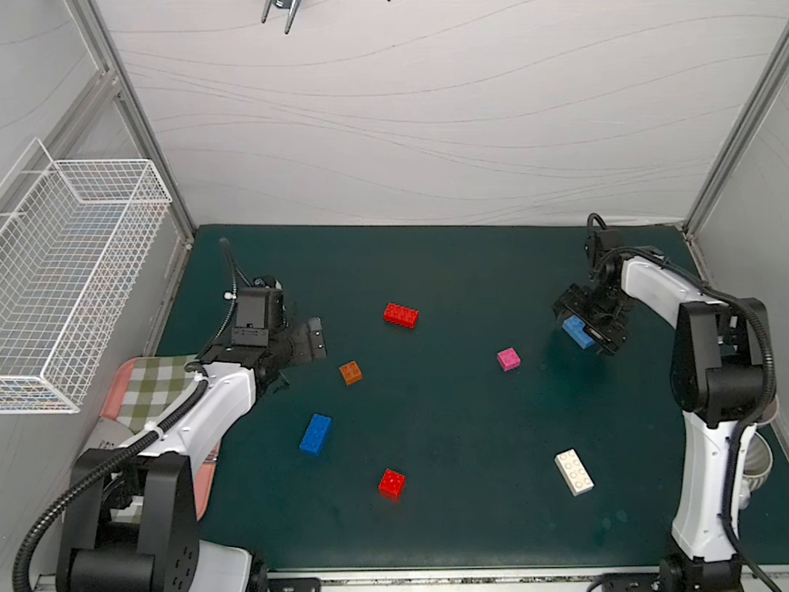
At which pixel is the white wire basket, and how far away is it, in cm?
(6, 321), 67.8 cm
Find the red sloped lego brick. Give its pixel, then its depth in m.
(405, 317), 1.065 m
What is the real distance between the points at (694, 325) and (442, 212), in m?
0.698
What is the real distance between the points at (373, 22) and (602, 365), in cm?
74.5
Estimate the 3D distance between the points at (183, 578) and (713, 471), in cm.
57.1
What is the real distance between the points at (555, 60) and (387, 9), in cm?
31.3
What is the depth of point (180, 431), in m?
0.498
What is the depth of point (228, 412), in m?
0.577
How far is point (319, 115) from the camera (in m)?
1.065
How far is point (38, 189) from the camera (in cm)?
74.0
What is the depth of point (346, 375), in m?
0.971
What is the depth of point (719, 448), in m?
0.611
